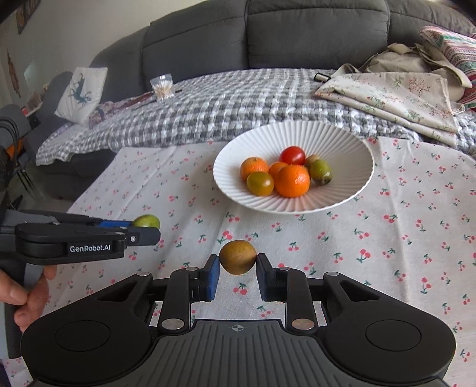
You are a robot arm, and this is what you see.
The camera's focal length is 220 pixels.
Estimate the brown fruit at (237, 255)'s real width, not how big it looks in the image.
Best guess: 2.3 centimeters.
How far away from the viewer does the white ribbed bowl at (349, 157) sit?
Roughly 27.5 centimeters from the viewpoint.
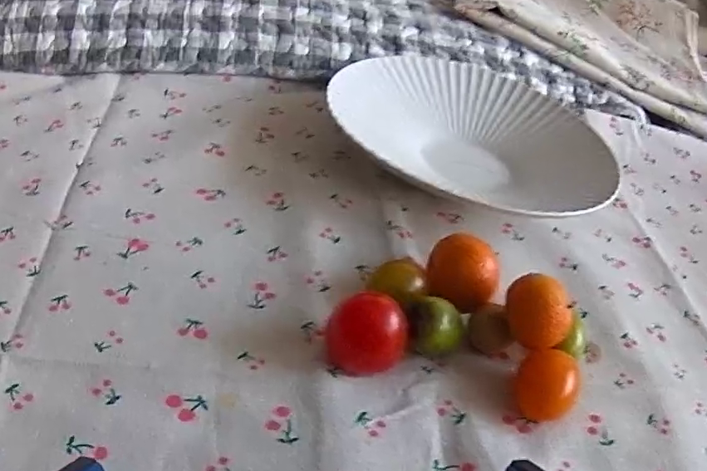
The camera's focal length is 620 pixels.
Estimate the red tomato at (366, 328)'s real width, not how big it looks in the image.
Best guess: 3.6 centimeters.
How far away from the viewer does the cherry-print cloth at (39, 272) sit?
Roughly 30.5 centimeters from the viewpoint.
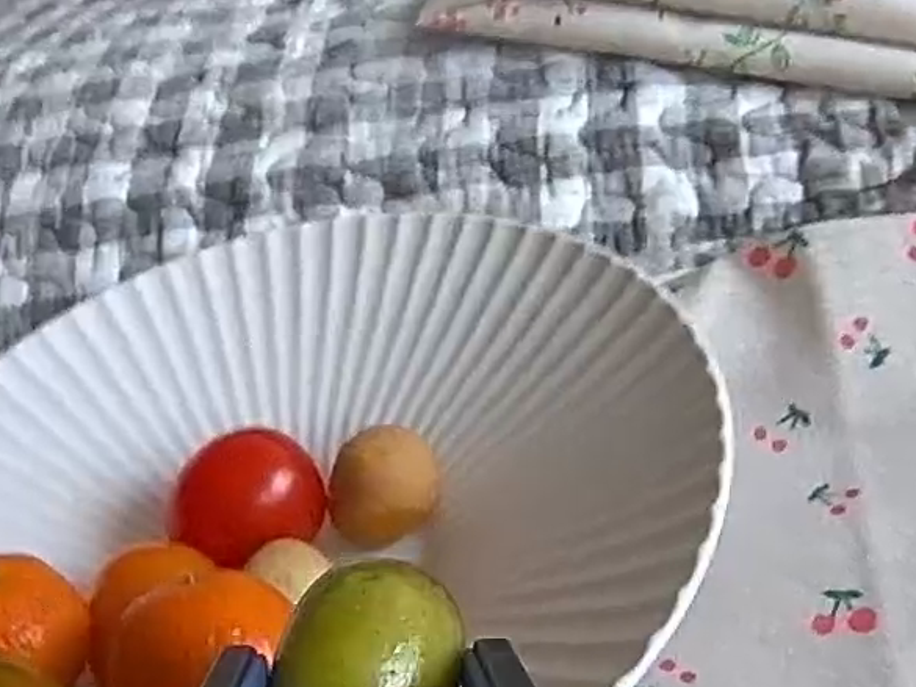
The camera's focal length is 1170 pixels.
How far away from the viewer does the green fruit at (371, 653) sit?
Roughly 13.4 centimeters from the viewpoint.
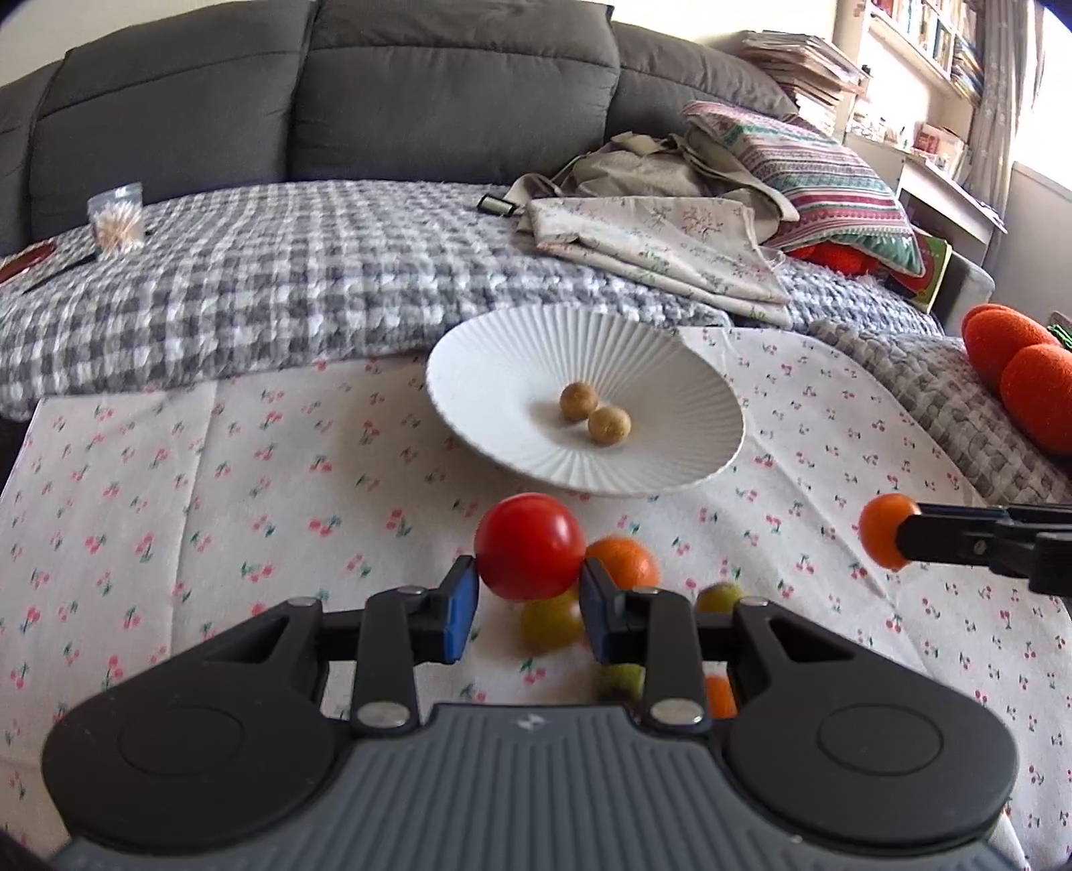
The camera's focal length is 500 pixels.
How far away from the viewer does the white ribbed plate at (500, 370) sit?
Roughly 36.0 centimeters from the viewpoint.
